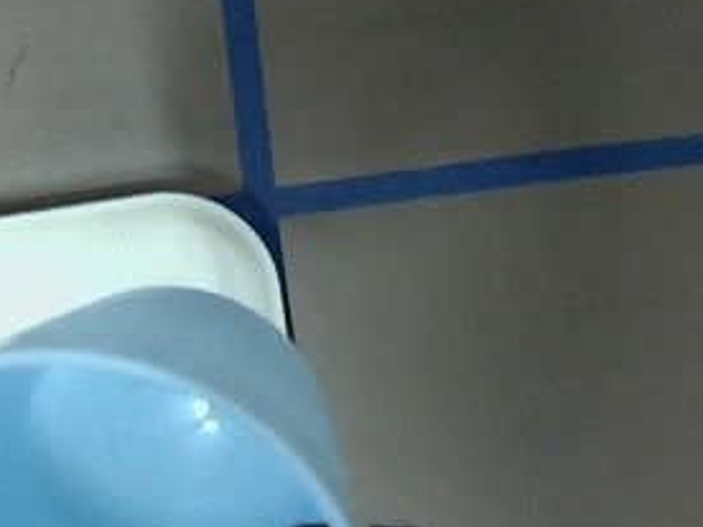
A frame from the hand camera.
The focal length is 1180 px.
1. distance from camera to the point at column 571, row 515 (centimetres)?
approximately 40cm
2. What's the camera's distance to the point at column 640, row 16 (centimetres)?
approximately 36cm
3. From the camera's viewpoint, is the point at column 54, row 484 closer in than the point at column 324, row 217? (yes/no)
yes
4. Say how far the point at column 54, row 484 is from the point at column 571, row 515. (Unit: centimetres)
approximately 23cm
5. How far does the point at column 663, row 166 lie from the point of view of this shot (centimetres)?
approximately 37cm
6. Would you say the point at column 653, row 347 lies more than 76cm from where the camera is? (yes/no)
no
